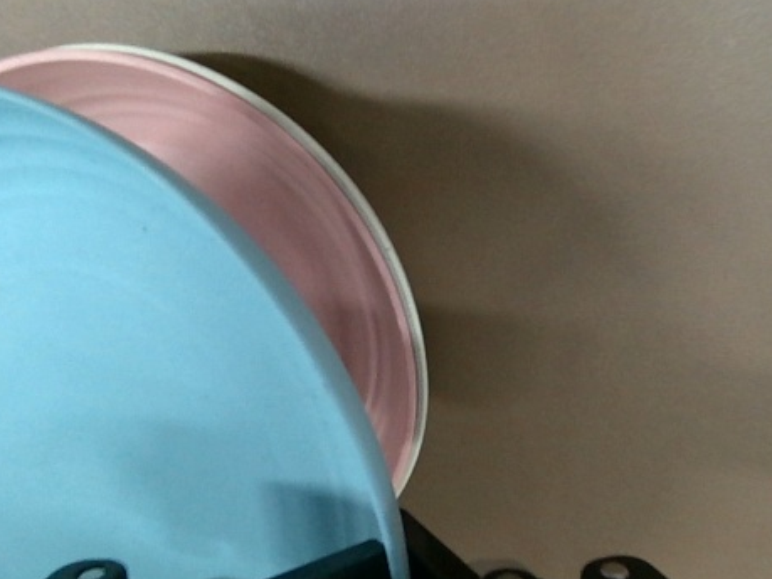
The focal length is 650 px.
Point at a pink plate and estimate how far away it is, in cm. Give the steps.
Location: (197, 120)
Edge pixels: (77, 46), (425, 383)
Apparent size = sqrt((425 - 77)**2 + (383 - 46)**2) = 484 px
Real size ~ 14.4 cm
Distance = focal length * real size / apparent size = 650 * 14.4 / 484 = 19.3 cm
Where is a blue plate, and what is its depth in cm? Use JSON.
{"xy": [123, 389], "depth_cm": 15.6}
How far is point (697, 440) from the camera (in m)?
0.213
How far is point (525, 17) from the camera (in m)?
0.181
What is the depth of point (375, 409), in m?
0.208
